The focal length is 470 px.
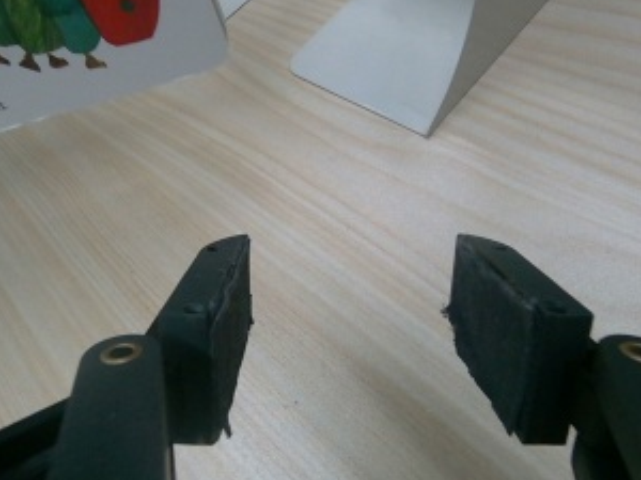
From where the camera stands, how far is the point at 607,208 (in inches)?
6.17

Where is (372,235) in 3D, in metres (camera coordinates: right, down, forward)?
(0.019, -0.002, 0.173)

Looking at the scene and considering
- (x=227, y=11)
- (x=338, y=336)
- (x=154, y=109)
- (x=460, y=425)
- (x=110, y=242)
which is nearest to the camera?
(x=460, y=425)

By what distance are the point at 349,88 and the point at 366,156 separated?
0.04 meters

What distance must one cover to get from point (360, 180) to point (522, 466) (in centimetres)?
11.1

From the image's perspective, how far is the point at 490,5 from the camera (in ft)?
0.55

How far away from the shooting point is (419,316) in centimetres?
15.5

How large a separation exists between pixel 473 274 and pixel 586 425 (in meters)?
0.03

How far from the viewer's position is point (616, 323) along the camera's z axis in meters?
0.14

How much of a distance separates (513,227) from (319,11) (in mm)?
153

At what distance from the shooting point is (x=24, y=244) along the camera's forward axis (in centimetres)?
21.6

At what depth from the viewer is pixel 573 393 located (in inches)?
2.75

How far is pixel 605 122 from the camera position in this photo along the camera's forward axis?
0.17m

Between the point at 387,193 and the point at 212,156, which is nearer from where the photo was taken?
the point at 387,193

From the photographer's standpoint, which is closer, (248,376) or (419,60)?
(248,376)

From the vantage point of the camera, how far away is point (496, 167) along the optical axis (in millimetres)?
173

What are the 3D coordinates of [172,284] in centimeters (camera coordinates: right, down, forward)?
(-6.0, 1.8, 18.5)
